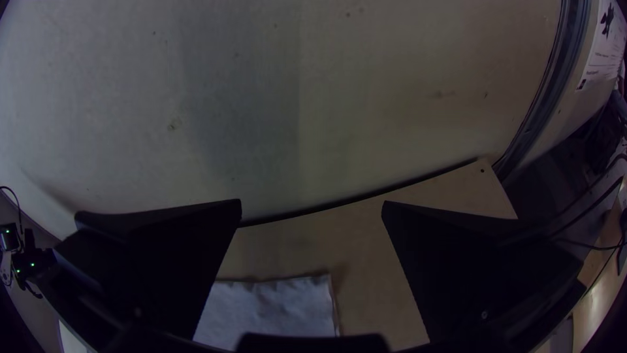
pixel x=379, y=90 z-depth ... 7.2 inches
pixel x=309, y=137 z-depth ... 8.4 inches
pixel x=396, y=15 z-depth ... 5.2 inches
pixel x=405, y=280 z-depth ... 8.5 inches
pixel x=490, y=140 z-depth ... 10.9 inches
